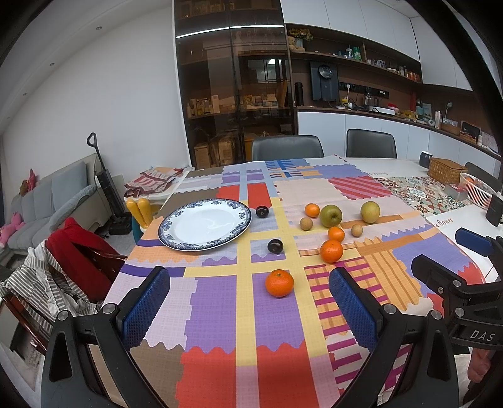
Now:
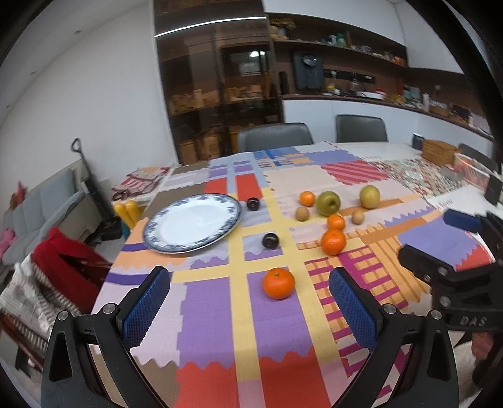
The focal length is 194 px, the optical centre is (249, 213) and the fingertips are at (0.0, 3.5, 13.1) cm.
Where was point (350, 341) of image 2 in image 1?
[337, 339]
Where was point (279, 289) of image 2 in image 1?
[279, 288]
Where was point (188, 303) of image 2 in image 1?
[197, 295]
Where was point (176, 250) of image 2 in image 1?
[189, 248]
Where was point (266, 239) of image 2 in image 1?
[271, 244]
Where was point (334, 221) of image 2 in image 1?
[334, 233]
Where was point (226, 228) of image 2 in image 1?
[236, 231]
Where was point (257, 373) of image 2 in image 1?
[254, 360]
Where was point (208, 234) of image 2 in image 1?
[219, 236]
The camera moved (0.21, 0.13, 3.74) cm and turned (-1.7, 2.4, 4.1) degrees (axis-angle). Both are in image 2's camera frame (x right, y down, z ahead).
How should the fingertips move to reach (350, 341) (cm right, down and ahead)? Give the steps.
In image 1: (337, 339)
Lens distortion: too large to triangulate
Depth: about 16.0 cm
Right of the camera: about 11.3 cm
Down from the camera: about 14.4 cm
From the fingertips = (right, down, depth) - fingertips = (11.3, 14.4, 16.0) - (0.0, 3.5, 13.1) = (11.3, 10.9, 2.9) cm
Is that point where the fingertips would close? no
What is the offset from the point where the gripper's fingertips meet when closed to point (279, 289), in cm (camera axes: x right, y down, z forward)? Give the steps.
In image 1: (279, 288)
Lens distortion: too large to triangulate
Depth: about 21.6 cm
Right of the camera: about 3.6 cm
Down from the camera: about 9.0 cm
From the fingertips = (right, down, depth) - fingertips = (3.6, 9.0, 21.6) - (0.0, 3.5, 13.1) = (3.6, 5.5, 8.5) cm
Is that point where the fingertips would close? no
